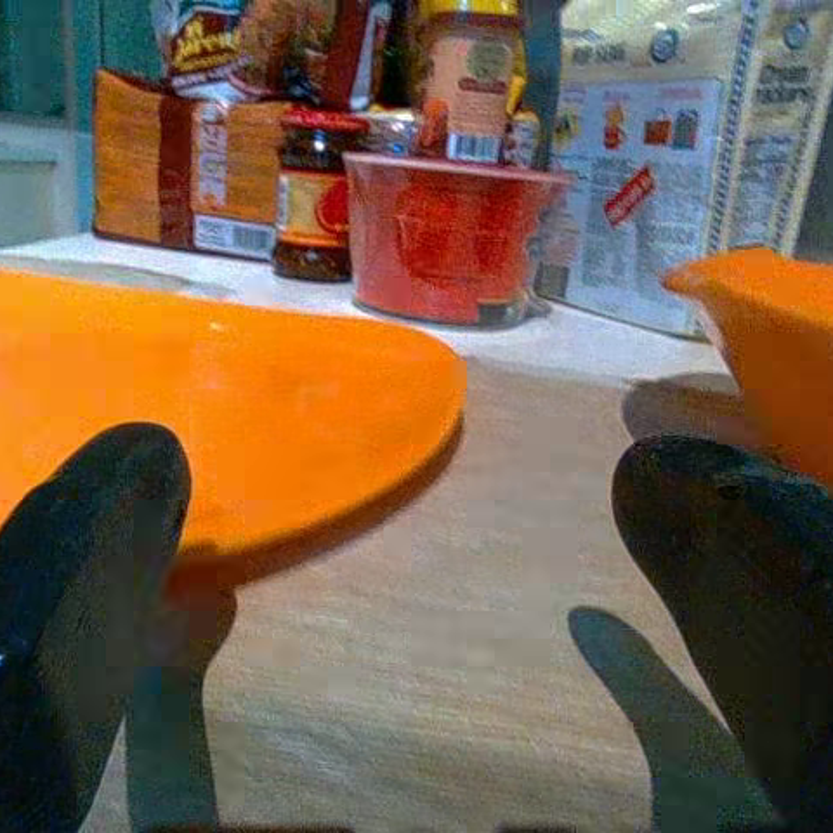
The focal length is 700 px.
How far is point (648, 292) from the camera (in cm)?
41.3
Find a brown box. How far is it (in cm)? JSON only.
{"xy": [184, 165], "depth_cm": 50.8}
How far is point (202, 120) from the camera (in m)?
0.493
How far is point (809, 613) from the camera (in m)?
0.065
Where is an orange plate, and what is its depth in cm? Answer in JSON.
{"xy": [304, 415], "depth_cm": 20.9}
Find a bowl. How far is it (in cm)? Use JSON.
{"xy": [813, 337], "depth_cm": 15.7}
